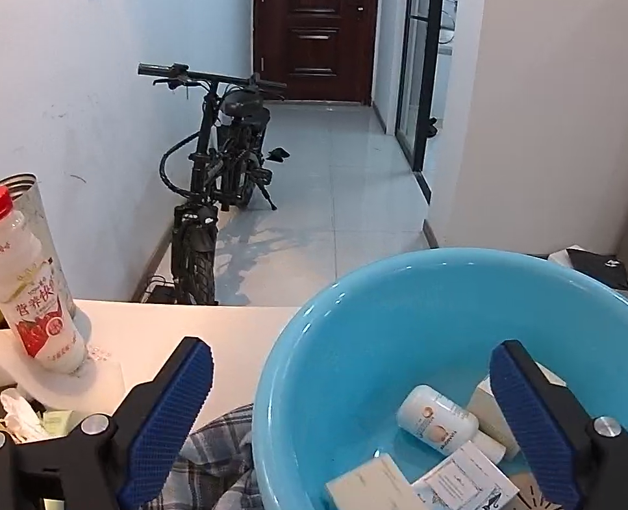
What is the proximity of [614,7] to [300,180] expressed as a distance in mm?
1894

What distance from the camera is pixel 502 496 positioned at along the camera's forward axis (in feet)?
0.66

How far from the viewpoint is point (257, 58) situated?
11.329ft

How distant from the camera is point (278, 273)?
5.343ft

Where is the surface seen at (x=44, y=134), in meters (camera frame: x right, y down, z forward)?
(-0.700, -0.293, 0.819)

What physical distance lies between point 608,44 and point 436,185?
97.4 cm

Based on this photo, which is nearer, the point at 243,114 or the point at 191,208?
the point at 191,208

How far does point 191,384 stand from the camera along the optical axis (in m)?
0.10

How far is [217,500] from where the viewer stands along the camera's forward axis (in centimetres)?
23.8

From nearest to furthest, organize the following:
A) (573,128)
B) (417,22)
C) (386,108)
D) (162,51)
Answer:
(573,128), (162,51), (417,22), (386,108)

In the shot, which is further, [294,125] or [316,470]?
[294,125]

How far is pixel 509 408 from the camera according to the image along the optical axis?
0.09 meters

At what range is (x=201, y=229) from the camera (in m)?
1.19

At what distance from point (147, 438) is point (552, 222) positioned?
5.849 ft

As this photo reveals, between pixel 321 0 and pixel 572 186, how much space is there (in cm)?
287.7

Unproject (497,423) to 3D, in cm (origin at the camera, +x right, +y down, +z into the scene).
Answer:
(13.3, 12.8, 25.5)

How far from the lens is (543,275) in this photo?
0.936 feet

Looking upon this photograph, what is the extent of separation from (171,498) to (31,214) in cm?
27.2

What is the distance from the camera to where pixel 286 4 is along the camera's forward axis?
3149 millimetres

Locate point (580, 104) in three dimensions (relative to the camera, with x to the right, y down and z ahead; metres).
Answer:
(1.005, -0.568, 1.188)

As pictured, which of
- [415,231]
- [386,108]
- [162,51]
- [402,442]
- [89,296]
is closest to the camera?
[402,442]

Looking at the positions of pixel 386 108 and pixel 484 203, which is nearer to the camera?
pixel 484 203

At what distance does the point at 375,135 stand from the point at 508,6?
201.9 centimetres
